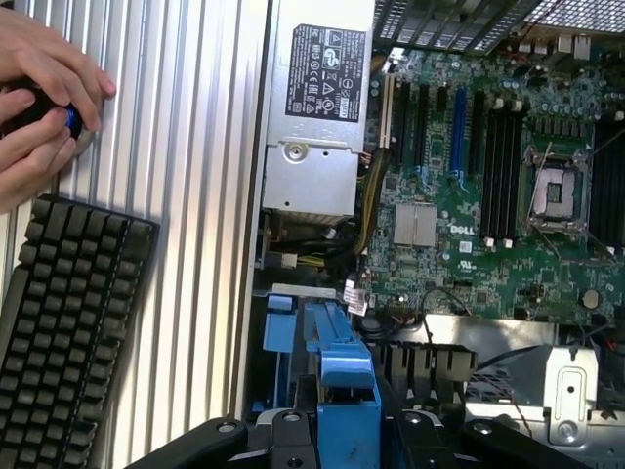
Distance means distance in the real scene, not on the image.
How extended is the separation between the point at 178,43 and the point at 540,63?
0.40 meters

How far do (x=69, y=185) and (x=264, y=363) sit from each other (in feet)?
0.97

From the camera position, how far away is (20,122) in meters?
0.36

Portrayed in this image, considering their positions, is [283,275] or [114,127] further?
[114,127]

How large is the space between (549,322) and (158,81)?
50.2 cm

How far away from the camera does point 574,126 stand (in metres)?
0.42

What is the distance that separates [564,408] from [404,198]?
0.24m

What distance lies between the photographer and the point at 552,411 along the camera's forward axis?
33.0 centimetres

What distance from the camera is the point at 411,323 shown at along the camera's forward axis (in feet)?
1.36

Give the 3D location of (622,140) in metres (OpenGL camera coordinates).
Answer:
(0.339, 0.108, -0.415)

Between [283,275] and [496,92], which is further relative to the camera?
[496,92]

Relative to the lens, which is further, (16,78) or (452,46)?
(452,46)

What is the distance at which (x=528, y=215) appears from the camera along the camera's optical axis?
0.41 meters

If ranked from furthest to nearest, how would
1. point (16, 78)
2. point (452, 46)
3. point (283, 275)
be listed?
point (452, 46) > point (16, 78) > point (283, 275)

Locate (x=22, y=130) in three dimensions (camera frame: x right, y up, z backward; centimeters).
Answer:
(-25.7, 9.7, -33.8)

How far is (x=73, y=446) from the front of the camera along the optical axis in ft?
1.22

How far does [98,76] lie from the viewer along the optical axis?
1.318 ft

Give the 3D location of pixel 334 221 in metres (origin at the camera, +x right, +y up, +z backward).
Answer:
(0.018, 0.015, -0.316)

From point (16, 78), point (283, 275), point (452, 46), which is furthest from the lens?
point (452, 46)

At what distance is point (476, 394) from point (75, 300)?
39.0cm

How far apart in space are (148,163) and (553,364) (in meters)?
0.44

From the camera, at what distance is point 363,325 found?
1.315ft

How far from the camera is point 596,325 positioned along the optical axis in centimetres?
41.1
